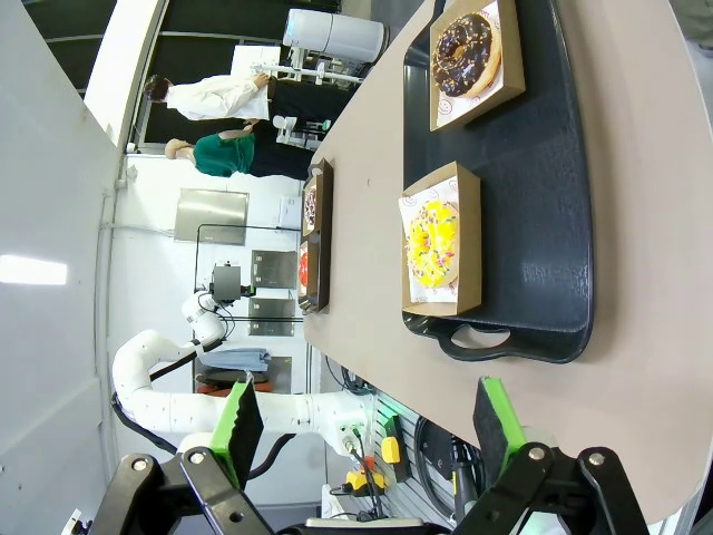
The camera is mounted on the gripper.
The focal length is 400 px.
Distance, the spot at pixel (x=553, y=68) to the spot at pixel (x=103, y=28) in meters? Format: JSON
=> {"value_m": 4.91}
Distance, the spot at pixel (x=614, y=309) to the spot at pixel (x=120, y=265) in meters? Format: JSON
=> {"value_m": 4.69}
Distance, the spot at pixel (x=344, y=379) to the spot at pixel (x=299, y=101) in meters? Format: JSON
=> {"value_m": 1.99}
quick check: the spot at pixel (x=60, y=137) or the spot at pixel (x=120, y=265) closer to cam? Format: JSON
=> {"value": "spot at pixel (x=60, y=137)"}
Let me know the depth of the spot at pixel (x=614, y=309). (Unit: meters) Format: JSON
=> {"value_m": 0.23}
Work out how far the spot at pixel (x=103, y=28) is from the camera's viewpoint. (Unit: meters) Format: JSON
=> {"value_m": 3.19}
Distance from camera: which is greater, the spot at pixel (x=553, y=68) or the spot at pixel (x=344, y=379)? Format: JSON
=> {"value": "spot at pixel (x=344, y=379)"}
